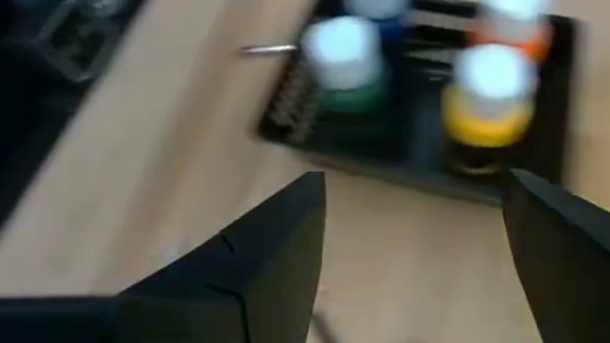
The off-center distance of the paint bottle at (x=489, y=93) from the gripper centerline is 3.3 cm to the right.
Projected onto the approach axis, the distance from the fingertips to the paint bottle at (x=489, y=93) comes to 8.8 cm.
